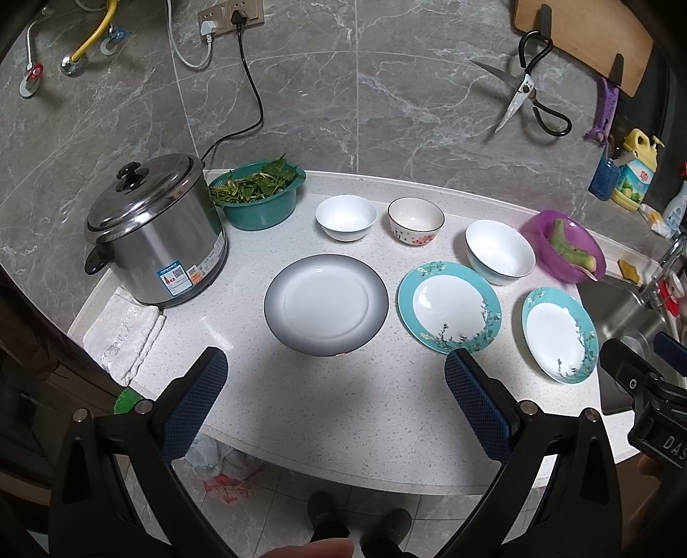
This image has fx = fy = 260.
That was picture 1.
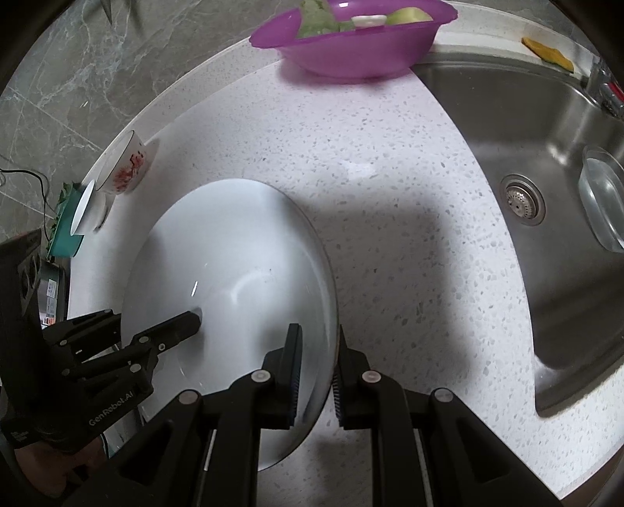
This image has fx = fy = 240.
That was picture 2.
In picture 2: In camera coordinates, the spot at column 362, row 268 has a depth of 14.6 cm.
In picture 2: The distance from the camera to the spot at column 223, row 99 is 27.4 cm.
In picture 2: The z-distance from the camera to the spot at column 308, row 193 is 17.4 cm.
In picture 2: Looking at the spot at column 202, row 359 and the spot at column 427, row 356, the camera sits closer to the spot at column 427, row 356.
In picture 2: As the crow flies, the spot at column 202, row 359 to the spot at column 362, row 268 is 13.4 cm.
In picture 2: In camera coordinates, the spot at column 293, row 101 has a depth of 21.4 cm.
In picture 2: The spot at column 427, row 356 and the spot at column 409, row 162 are 13.2 cm apart.
